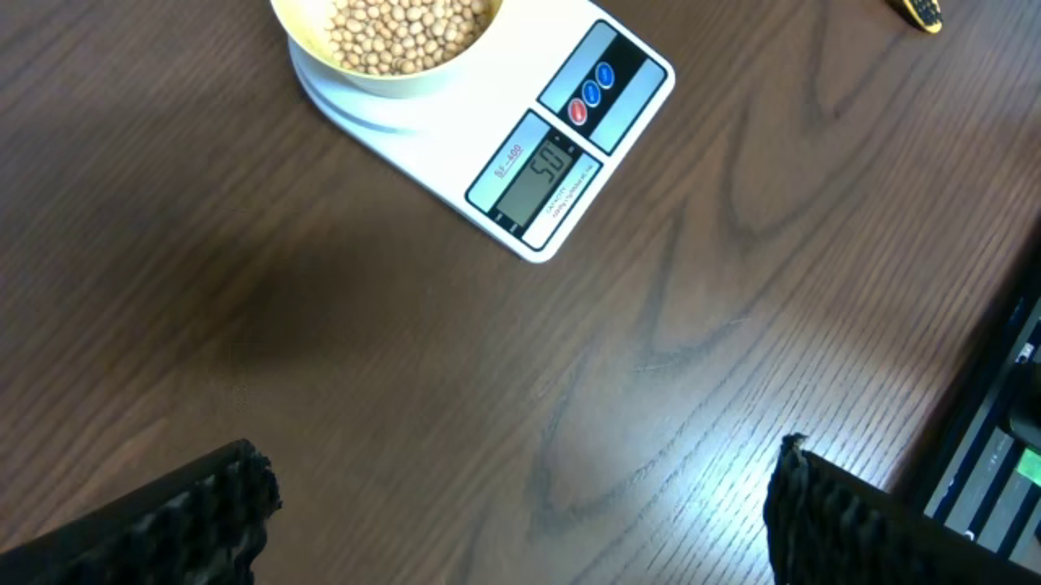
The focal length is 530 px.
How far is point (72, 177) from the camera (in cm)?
32.0
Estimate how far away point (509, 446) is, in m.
0.31
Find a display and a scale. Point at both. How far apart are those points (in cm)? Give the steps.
Display: pixel (550, 163), depth ≈ 31.2 cm
Scale: pixel (514, 140), depth ≈ 31.0 cm
Offset in the image plane ≈ 2.5 cm
Depth offset = 31.2 - 31.0 = 0.2 cm
Straight-line distance = √(offset in the image plane² + depth offset²) = √(2.5² + 0.2²) = 2.5 cm
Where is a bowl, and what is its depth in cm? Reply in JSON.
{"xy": [417, 83], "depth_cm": 26.4}
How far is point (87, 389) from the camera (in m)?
0.30
